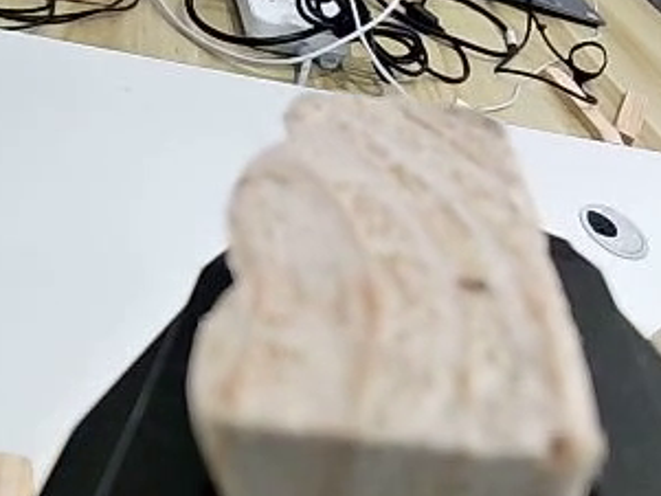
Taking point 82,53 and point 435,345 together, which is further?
point 82,53

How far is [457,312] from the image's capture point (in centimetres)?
6.2

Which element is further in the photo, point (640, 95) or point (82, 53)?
point (640, 95)

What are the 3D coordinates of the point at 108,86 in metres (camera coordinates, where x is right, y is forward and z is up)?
(-0.140, 0.438, 0.103)

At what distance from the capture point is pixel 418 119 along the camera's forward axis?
0.270 ft

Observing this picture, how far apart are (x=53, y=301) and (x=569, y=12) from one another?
737mm

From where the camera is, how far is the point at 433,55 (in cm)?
63.0

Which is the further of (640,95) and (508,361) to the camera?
(640,95)

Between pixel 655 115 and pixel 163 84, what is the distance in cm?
52.1

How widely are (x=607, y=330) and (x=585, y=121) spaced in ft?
2.03

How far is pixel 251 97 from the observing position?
0.47 meters

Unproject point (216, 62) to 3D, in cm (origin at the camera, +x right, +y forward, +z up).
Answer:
(-8.5, 51.0, 14.1)

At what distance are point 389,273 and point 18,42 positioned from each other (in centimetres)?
44.8

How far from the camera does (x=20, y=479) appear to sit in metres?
0.26

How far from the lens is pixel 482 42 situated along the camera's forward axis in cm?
68.8

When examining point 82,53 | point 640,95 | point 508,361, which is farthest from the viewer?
point 640,95

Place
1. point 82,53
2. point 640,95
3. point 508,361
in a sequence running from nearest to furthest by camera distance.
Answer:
point 508,361, point 82,53, point 640,95

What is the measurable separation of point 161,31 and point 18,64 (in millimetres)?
120

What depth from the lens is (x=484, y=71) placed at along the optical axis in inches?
25.24

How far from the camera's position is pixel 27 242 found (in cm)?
33.8

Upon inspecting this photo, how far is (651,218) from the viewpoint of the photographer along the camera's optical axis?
0.52m

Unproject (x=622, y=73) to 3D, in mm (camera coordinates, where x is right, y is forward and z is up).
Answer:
(345, 745, 207)
